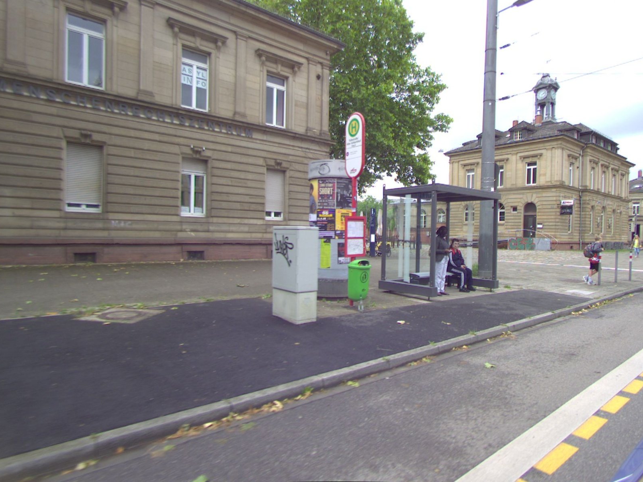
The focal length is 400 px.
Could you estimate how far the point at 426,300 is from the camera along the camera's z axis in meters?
8.35

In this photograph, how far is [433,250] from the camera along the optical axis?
8.44 metres

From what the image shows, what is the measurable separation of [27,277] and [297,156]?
10.7 metres

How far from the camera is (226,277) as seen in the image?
11018 millimetres

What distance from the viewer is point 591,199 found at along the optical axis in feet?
126

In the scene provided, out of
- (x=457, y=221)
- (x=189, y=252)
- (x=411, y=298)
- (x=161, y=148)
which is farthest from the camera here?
(x=457, y=221)

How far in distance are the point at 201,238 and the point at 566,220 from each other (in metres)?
34.4

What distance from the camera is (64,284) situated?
902 cm

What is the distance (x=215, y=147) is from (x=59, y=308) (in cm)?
959

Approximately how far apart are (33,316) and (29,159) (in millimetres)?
7774

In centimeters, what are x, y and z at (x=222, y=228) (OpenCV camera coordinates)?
(-382, -46, 1557)

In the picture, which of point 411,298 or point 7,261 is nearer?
point 411,298

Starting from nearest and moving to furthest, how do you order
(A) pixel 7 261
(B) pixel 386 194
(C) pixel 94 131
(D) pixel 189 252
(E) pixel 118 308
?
(E) pixel 118 308, (B) pixel 386 194, (A) pixel 7 261, (C) pixel 94 131, (D) pixel 189 252

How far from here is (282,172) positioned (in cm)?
1749

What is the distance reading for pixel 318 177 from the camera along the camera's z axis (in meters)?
8.23

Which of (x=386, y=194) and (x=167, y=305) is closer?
(x=167, y=305)

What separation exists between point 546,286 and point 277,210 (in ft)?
35.2

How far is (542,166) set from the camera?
36.7 m

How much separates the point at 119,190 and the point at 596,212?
143 ft

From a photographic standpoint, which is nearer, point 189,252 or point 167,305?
point 167,305

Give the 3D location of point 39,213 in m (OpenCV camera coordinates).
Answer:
(-8.35, -0.80, 12.23)

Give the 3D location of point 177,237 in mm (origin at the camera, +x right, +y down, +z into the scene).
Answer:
(-5177, -135, 14609)

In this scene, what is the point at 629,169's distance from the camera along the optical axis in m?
47.0
